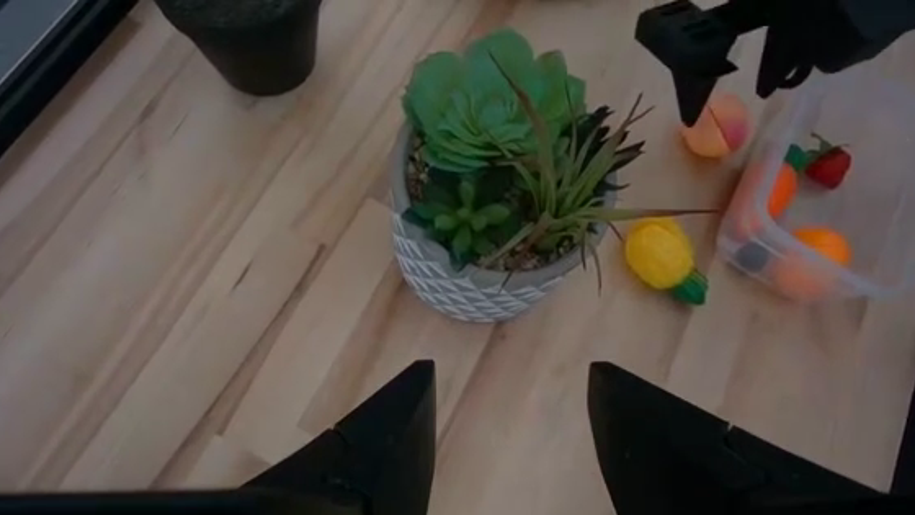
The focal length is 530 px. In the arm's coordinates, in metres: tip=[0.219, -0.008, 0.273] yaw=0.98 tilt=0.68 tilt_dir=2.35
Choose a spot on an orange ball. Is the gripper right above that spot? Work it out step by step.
Orange ball: pixel (714, 138)
Where the gripper would land: (419, 450)
Error right in the picture ≈ 0.235 m
Error up in the picture ≈ 0.246 m
Picture right, in the arm's axes = (cos(yaw), sin(yaw)) = (cos(0.98), sin(0.98)) = (0.557, 0.830)
Picture up, in the arm's axes = (-sin(yaw), cos(yaw)) = (-0.830, 0.557)
Move = error right × picture right + error up × picture up = 0.235 × (0.557, 0.830) + 0.246 × (-0.830, 0.557) = (-0.073, 0.332) m
Target = tip + move = (0.219, -0.008) + (-0.073, 0.332) = (0.146, 0.324) m
Length of the move = √((-0.073)² + 0.332²) = 0.340 m
Lined up (within 0.02 m)? 0.340 ≥ 0.02, so no
